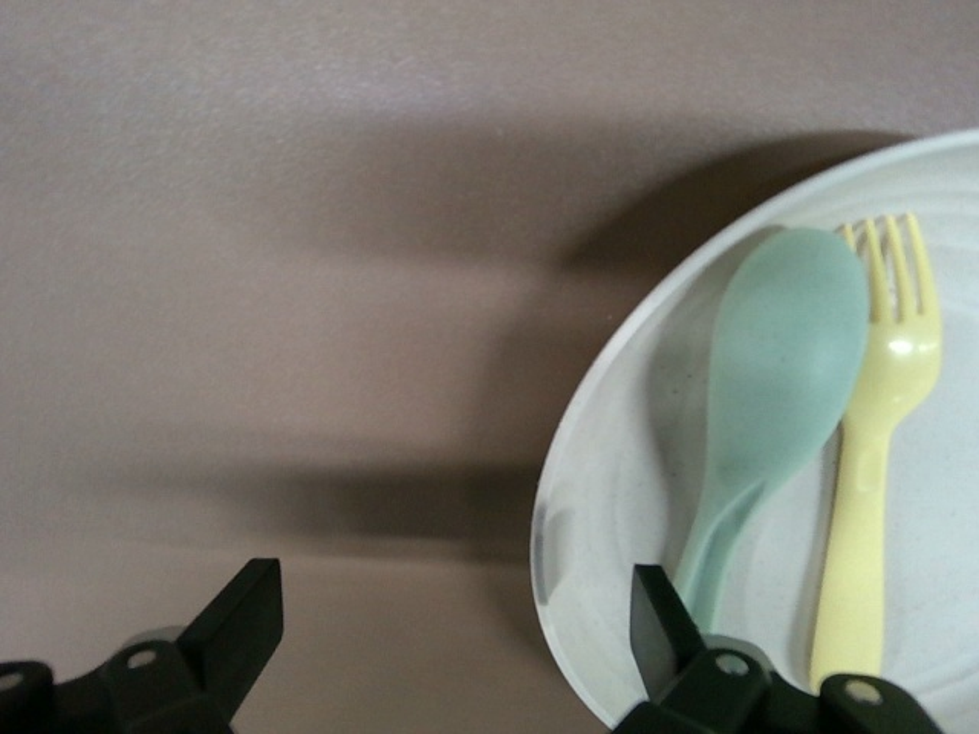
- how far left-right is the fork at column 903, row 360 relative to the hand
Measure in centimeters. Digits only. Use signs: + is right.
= 11.4
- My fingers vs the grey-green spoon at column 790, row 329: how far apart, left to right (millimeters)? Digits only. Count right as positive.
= 79
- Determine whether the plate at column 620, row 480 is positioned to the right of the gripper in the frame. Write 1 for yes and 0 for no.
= 1
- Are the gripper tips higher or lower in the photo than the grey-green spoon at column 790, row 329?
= lower
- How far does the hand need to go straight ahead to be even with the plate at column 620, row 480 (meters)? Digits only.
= 0.011
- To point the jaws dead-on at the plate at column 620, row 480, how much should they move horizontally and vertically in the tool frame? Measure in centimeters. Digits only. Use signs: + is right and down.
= (4.7, -3.0)
